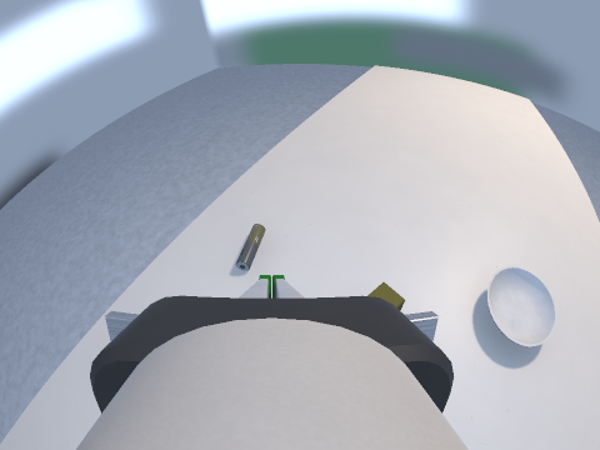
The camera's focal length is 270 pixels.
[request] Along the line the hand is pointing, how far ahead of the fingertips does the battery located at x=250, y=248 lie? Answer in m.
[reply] 0.180
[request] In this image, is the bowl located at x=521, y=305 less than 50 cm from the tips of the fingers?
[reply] Yep
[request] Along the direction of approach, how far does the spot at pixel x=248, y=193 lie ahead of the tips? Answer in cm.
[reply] 30.0
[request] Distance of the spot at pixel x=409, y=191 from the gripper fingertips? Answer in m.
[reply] 0.328
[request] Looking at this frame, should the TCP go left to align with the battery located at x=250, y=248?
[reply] Yep
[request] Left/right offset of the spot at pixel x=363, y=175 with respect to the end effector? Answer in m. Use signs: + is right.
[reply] 0.152
